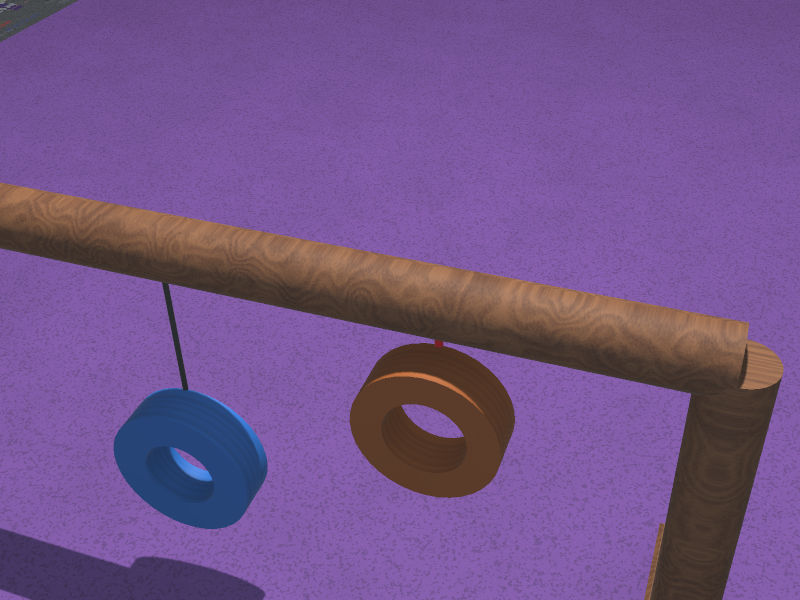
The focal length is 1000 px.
What's the distance from my viewpoint to point [759, 451] in meters?
About 0.323 metres.

How far from the camera would you say point [449, 260] is in meters?
About 0.675 metres.

What depth would a depth sensor at the camera report for point [245, 520] in meters?
About 0.495 metres.

Camera distance of point [689, 553] in meters?
About 0.350 metres.

Tell me how far into the scene point [495, 400] sits, measured from the camera. I need it in meters.
About 0.346 metres.

Could you work out the distance between point [495, 400] and point [387, 363] in meters?
About 0.040 metres.

